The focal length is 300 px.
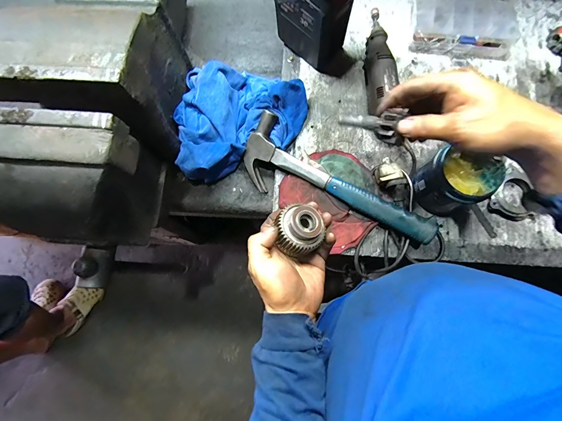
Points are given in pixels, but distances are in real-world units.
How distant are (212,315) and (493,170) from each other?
119.8cm

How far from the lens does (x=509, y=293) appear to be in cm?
27.5

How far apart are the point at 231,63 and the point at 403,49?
1.093 ft

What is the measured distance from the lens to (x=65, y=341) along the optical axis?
1.27 metres

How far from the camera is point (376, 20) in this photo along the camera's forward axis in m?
0.54

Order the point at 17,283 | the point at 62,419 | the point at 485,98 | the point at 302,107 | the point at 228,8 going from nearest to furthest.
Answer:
1. the point at 485,98
2. the point at 302,107
3. the point at 228,8
4. the point at 17,283
5. the point at 62,419

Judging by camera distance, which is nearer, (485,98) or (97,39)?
(485,98)

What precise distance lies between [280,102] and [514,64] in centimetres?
43.0

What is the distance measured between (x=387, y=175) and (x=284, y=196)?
0.17 m

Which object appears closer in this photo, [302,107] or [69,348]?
[302,107]

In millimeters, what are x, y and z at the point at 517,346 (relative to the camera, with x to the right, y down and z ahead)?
(176, 101, 220)

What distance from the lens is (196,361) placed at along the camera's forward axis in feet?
4.22

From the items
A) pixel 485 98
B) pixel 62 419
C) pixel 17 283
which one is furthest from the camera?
pixel 62 419

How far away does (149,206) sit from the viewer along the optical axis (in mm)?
467

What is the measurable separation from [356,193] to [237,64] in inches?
14.45

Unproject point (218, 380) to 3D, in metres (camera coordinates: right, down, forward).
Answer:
(-0.263, 0.718, 1.249)

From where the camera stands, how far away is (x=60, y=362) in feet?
4.21

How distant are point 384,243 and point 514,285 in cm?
20.6

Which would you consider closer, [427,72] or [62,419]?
[427,72]

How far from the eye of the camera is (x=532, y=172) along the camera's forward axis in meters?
0.30

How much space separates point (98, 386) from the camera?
1296mm

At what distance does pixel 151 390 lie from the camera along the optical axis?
1.29 meters

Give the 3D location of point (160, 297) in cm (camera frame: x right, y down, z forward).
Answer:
(-52.6, 38.0, 129.6)
